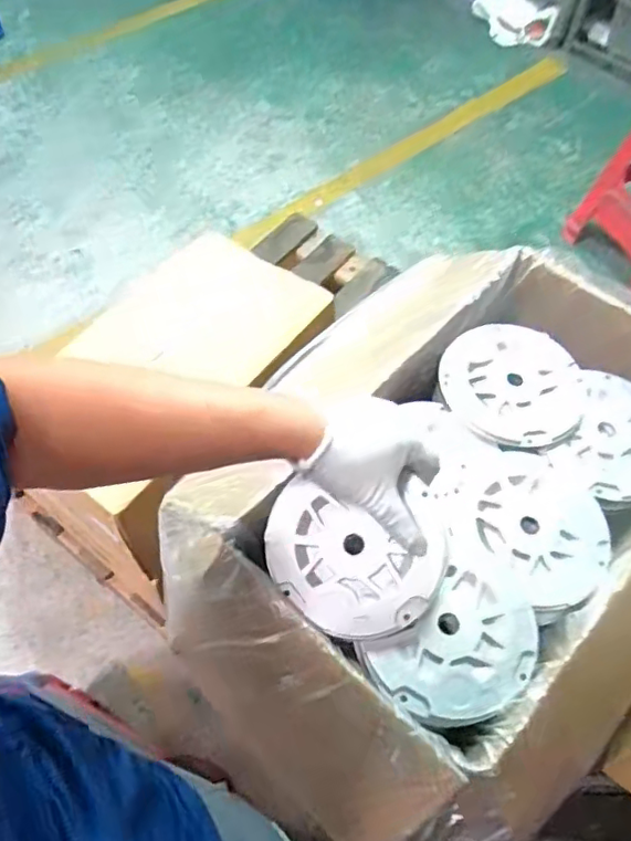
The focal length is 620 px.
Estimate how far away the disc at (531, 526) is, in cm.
53.4
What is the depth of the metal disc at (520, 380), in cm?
60.2
